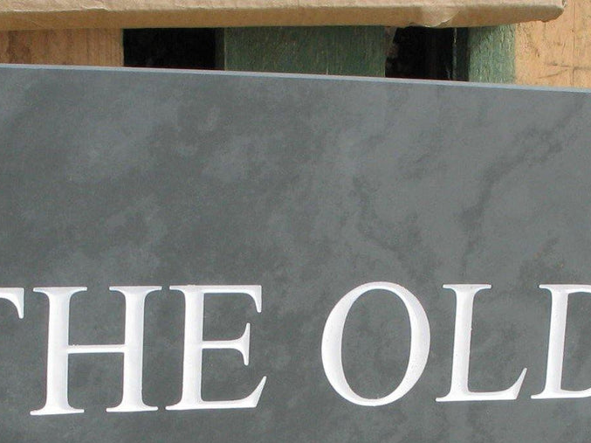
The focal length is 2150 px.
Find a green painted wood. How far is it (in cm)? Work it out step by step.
Location: (305, 50)
Opposite edges: (221, 50), (388, 50)
Size in pixels = 388 - 221 = 167 px
Real size ≈ 7.4 cm
Depth = focal length * real size / size in pixels = 2150 * 7.4 / 167 = 95.3 cm
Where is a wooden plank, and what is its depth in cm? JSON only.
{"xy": [12, 47], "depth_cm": 92.2}
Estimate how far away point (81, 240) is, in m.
0.833
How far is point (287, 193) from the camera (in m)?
0.852
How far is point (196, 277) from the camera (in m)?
0.849
